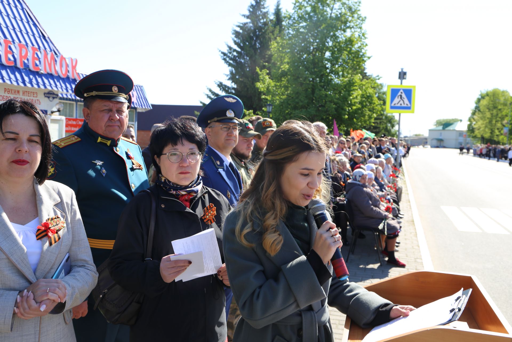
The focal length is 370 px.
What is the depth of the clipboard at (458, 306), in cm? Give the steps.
Edge pixels: (470, 288), (448, 323)
True span ≈ 19.4 cm
Apparent span = √((470 − 448)² + (323 − 288)²) = 41 px
Depth = focal length × true span ÷ apparent span = 370 × 19.4 ÷ 41 = 175.1 cm
